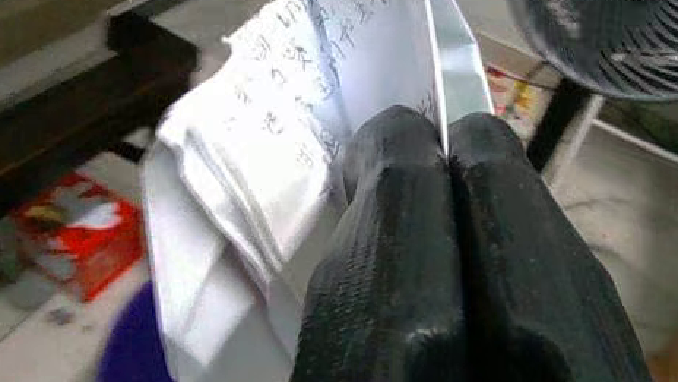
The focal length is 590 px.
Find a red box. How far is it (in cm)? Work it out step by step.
Pixel: (78, 231)
Endpoints: (38, 267), (119, 198)
Apparent span = √((119 − 38)² + (267 − 198)²) = 106 px
Physical span ≈ 15.0 cm
Depth = focal length × physical span / apparent span = 590 × 15.0 / 106 = 83.5 cm
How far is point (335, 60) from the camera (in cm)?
13.1
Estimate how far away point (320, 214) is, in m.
0.120
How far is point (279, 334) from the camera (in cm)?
11.6
